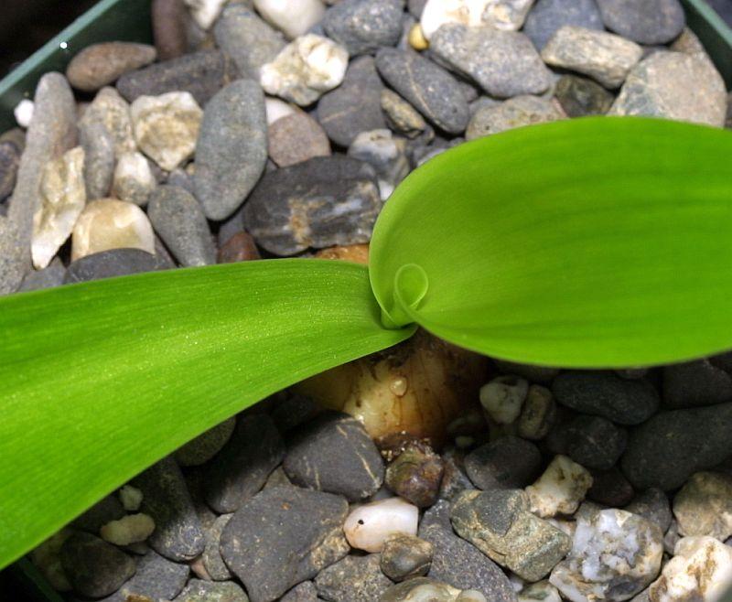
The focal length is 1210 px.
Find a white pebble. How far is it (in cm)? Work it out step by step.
Pixel: (380, 522)
Opposite edges: (346, 534), (418, 510)
Size in pixels = sqrt((418 - 346)**2 + (534 - 510)**2) = 76 px
True size ~ 1.1 cm
Depth = focal length * true size / size in pixels = 1210 * 1.1 / 76 = 17.5 cm
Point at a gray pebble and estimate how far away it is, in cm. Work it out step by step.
Pixel: (231, 147)
Opposite edges: (215, 219), (246, 80)
Size in pixels = sqrt((246 - 215)**2 + (219 - 80)**2) = 142 px
True size ~ 2.4 cm
Depth = focal length * true size / size in pixels = 1210 * 2.4 / 142 = 20.5 cm
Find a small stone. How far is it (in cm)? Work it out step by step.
Pixel: (314, 205)
Opposite edges: (244, 221), (378, 190)
Size in pixels = sqrt((378 - 244)**2 + (221 - 190)**2) = 138 px
True size ~ 2.2 cm
Depth = focal length * true size / size in pixels = 1210 * 2.2 / 138 = 19.3 cm
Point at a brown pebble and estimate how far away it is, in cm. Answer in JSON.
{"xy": [296, 139], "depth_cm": 20.6}
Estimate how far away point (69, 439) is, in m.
0.144
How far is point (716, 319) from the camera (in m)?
0.141
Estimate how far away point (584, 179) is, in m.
0.152
